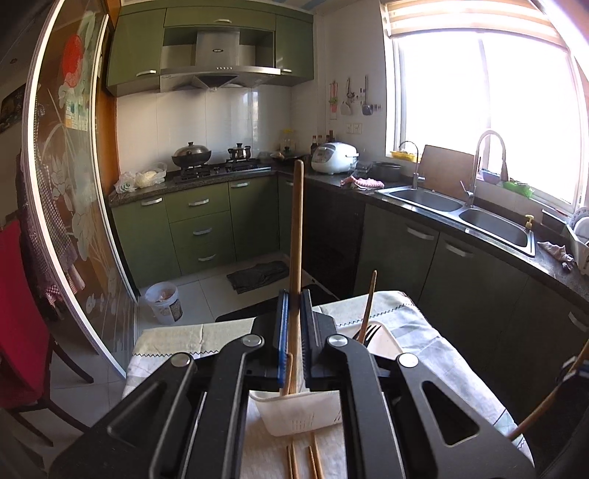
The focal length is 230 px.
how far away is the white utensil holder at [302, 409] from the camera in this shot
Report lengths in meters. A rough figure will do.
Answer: Looks like 0.17 m.
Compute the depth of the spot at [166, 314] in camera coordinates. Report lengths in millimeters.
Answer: 1233 mm from the camera.
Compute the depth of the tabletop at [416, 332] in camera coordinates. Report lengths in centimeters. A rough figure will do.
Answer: Around 38 cm.
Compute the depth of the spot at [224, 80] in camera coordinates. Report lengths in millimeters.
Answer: The depth is 1413 mm.
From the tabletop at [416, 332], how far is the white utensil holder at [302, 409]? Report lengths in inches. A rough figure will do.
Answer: Looks like 12 in.
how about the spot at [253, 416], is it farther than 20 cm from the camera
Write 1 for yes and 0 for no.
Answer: 1
